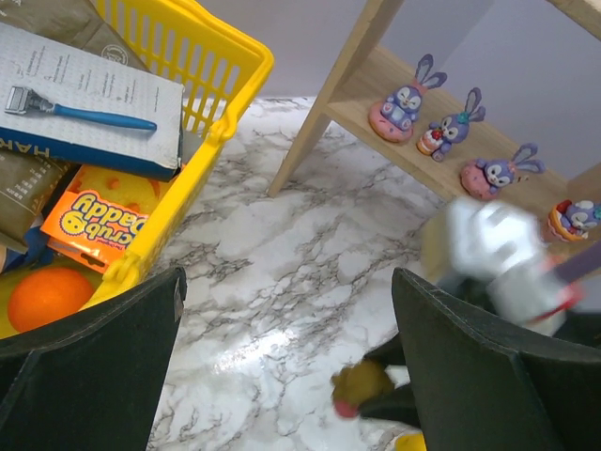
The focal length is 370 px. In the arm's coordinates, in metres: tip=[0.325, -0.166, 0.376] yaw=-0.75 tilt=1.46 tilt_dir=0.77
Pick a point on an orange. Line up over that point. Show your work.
Orange: at (51, 293)
Going straight down, the gripper lands at: (187, 400)
Offset right in the picture: about -0.155 m
Offset up in the picture: about 0.080 m
Picture right, in the arm's axes = (cos(yaw), sin(yaw)) = (cos(-0.75), sin(-0.75)) = (0.732, -0.682)
Picture up, in the arm's axes = (-sin(yaw), cos(yaw)) = (0.682, 0.732)
Move = offset right * picture right + offset up * picture up = -0.155 * (0.732, -0.682) + 0.080 * (0.682, 0.732) = (-0.059, 0.164) m
New position = tip + move = (0.325, -0.166) + (-0.059, 0.164) = (0.266, -0.002) m
Length of the move = sqrt((-0.059)^2 + 0.164^2) = 0.174 m
Lined up already (within 0.02 m)? 0.174 >= 0.02, so no
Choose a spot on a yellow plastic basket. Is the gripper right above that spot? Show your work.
Yellow plastic basket: at (186, 46)
Going straight down, the gripper lands at: (187, 400)
Offset right in the picture: about -0.082 m
Offset up in the picture: about 0.346 m
Picture right, in the arm's axes = (cos(yaw), sin(yaw)) = (cos(-0.75), sin(-0.75)) = (0.732, -0.682)
Picture up, in the arm's axes = (-sin(yaw), cos(yaw)) = (0.682, 0.732)
Move = offset right * picture right + offset up * picture up = -0.082 * (0.732, -0.682) + 0.346 * (0.682, 0.732) = (0.176, 0.309) m
New position = tip + move = (0.325, -0.166) + (0.176, 0.309) = (0.501, 0.143) m
Length of the move = sqrt(0.176^2 + 0.309^2) = 0.356 m
Lined up (within 0.02 m)? 0.356 >= 0.02, so no
